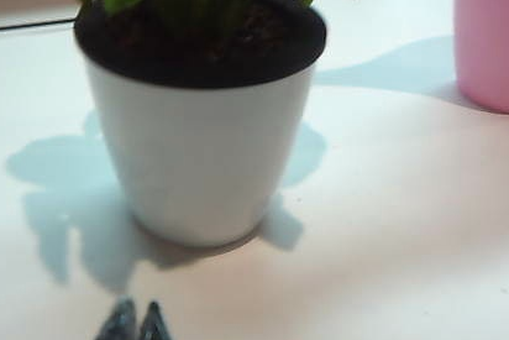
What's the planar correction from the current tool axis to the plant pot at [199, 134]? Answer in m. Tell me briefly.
Shift 0.010 m to the right and 0.062 m down.
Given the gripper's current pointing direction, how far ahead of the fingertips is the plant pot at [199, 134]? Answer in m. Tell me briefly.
Looks like 0.156 m.
